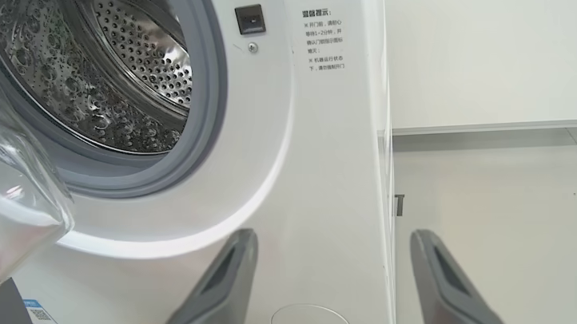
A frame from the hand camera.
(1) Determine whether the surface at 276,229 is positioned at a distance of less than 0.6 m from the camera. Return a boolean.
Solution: true
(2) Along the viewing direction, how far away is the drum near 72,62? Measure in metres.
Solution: Depth: 0.763 m.
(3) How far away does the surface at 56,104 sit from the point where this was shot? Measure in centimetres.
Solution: 68.0 cm.
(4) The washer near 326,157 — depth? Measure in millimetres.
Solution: Roughly 382 mm from the viewpoint.
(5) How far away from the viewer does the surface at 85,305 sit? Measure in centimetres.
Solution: It's 57.7 cm away.
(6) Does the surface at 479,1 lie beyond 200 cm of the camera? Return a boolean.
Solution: false
